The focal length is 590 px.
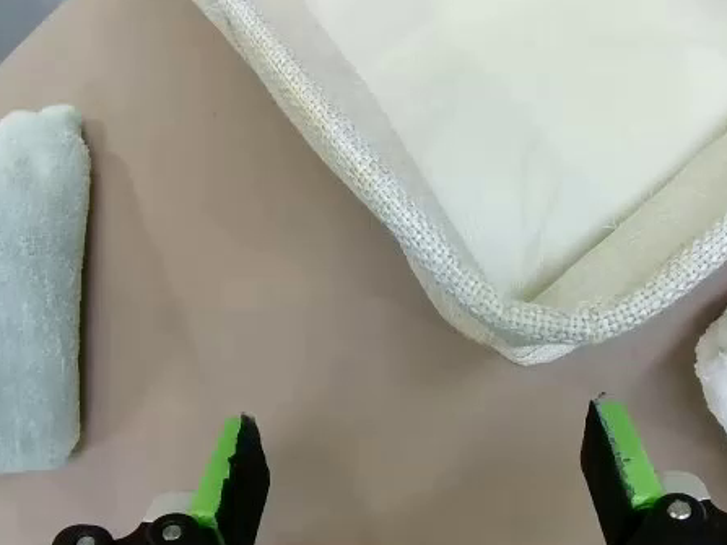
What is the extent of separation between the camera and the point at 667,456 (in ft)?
0.71

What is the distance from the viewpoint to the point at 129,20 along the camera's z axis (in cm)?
29.5

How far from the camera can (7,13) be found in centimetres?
150.0

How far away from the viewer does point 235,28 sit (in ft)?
0.44

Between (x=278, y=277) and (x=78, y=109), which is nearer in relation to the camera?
(x=278, y=277)

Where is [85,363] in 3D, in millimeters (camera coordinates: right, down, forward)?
(-144, 47, 280)

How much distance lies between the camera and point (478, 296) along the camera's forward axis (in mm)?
105

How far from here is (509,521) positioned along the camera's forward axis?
9.05 inches

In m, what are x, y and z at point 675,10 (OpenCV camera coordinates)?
(0.143, -0.122, 0.227)

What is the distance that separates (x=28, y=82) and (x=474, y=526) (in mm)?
346

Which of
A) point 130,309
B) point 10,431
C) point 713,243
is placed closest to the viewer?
point 713,243

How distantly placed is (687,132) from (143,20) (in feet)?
0.93

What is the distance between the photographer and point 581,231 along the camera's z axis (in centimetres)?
23.0

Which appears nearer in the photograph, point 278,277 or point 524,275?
point 524,275

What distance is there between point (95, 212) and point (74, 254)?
30mm

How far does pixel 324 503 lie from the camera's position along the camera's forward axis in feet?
0.81

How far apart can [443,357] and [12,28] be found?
1846mm

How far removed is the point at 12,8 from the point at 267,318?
1841mm

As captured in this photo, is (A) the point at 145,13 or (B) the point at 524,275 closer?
(B) the point at 524,275

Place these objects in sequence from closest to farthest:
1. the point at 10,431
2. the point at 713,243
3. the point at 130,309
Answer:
the point at 713,243, the point at 10,431, the point at 130,309

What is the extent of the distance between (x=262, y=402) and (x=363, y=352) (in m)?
0.05

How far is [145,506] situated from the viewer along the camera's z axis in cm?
26.6

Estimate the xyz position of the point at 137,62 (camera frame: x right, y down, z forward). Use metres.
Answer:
(-0.124, -0.112, 0.290)
